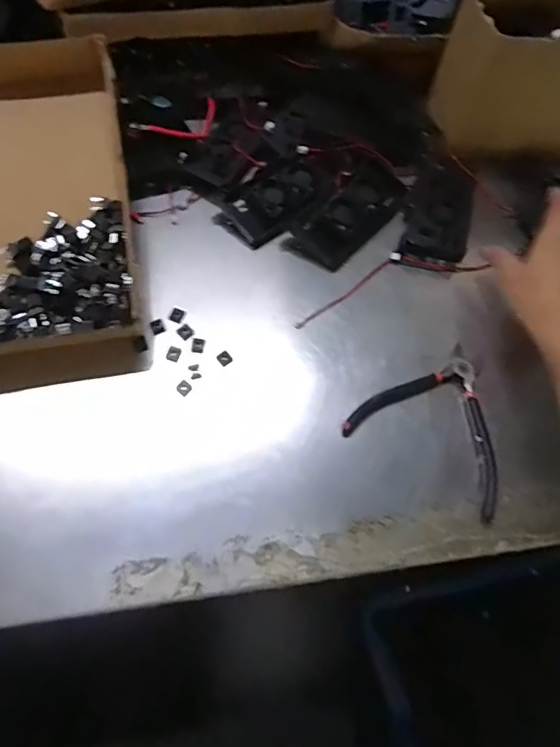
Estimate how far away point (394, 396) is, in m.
0.42
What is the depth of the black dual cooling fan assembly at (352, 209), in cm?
54.5
